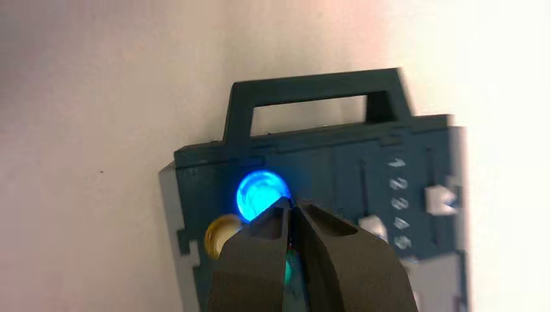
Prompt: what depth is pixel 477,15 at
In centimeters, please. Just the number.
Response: 30.1

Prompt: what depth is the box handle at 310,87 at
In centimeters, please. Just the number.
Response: 17.8

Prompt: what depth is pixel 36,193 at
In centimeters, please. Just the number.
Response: 22.4

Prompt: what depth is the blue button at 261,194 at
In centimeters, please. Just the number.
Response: 16.9

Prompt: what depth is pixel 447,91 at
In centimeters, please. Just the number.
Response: 30.1

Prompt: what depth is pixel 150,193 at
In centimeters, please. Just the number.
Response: 24.4

